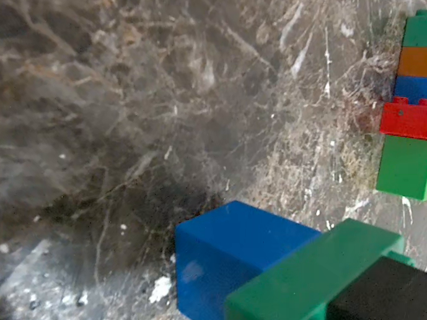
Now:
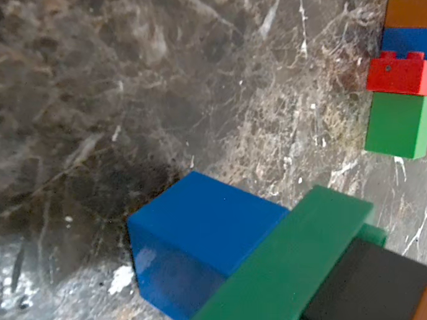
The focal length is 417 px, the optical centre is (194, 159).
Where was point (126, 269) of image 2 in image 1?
[165, 280]
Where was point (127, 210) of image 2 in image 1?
[171, 224]
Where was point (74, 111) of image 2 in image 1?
[137, 130]
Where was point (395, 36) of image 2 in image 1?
[407, 83]
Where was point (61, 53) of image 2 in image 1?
[131, 78]
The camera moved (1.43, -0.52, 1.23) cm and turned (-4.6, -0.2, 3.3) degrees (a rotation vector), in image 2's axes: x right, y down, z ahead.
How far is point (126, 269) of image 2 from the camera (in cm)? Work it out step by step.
In image 1: (165, 280)
Lens distortion: small, but non-square pixels can throw off triangulation
Depth by eye ~ 13.4 cm
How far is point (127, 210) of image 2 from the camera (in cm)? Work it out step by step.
In image 1: (171, 224)
Lens distortion: small
Without the rotation = (171, 224) rotated by (4.6, 0.2, -3.3) degrees = (175, 191)
Parallax in x = 175 - 127 = 48 px
Pixels from centre = 175 - 194 = -19 px
Depth = (focal length * move right - pixels from centre * move ahead) / parallax = (417 * 1.43 - (-19) * 1.23) / 48 = (596.31 - (-23.37)) / 48 = 619.68 / 48 = 12.9 cm
